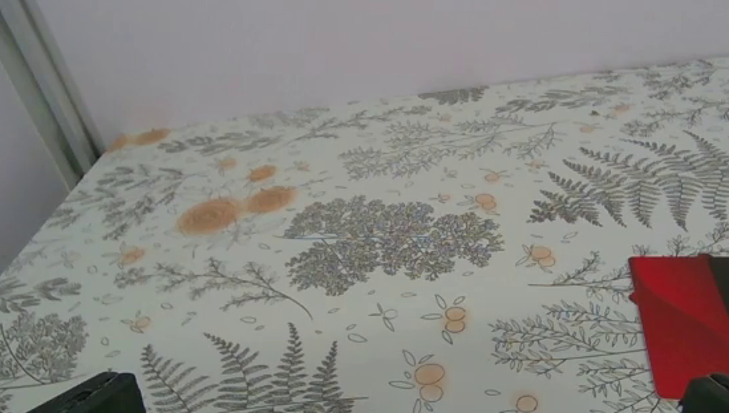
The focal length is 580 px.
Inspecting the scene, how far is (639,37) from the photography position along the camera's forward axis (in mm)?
456

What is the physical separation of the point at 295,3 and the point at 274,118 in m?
0.096

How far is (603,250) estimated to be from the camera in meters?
0.291

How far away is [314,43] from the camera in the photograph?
47.0 centimetres

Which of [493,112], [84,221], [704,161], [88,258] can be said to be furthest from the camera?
[493,112]

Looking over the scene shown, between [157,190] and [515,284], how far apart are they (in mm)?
269

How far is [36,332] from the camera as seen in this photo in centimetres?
31.5

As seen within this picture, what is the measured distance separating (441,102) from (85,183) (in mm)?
283

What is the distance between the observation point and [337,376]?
25.5 cm

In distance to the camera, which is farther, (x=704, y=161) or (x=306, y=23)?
(x=306, y=23)

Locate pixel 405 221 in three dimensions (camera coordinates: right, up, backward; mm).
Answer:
(25, -9, -341)

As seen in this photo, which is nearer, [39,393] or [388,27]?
[39,393]

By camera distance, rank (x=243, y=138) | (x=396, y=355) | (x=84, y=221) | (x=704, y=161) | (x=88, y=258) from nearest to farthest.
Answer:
(x=396, y=355), (x=704, y=161), (x=88, y=258), (x=84, y=221), (x=243, y=138)

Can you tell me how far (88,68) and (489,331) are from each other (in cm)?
40.4

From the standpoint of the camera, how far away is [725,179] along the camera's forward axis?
320 mm

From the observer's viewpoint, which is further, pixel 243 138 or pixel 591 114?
pixel 243 138

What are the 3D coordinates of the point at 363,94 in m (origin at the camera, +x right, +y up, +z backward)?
(0.000, 0.096, -0.494)

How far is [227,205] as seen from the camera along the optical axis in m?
0.390

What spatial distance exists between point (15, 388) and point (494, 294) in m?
0.234

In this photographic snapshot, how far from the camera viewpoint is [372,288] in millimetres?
297

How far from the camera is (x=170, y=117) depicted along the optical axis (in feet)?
1.679

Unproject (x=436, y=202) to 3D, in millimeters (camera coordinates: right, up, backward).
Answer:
(44, 2, -351)

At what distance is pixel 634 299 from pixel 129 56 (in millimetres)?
422
